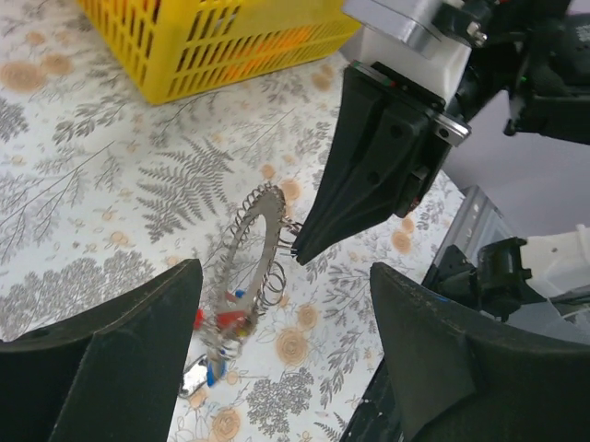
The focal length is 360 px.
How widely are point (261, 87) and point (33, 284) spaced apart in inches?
15.61

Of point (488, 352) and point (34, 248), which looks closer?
point (488, 352)

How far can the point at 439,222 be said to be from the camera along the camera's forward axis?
64.0cm

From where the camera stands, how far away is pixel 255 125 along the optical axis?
0.513m

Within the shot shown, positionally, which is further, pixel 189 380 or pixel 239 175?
pixel 239 175

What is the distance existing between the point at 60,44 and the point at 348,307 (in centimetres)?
46.8

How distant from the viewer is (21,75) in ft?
1.239

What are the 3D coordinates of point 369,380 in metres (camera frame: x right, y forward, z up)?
(0.100, 0.444, -0.193)

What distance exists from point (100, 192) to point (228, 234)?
0.467ft

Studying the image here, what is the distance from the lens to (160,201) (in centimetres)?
40.1

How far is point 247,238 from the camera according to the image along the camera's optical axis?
0.437 m

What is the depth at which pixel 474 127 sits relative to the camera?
0.675 meters

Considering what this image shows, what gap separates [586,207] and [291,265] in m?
0.583

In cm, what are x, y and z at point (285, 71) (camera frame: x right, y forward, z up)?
(-0.4, 58.9, 25.0)

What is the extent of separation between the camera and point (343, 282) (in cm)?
48.3

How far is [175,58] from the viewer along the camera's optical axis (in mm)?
361

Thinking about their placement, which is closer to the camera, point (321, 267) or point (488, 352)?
point (488, 352)
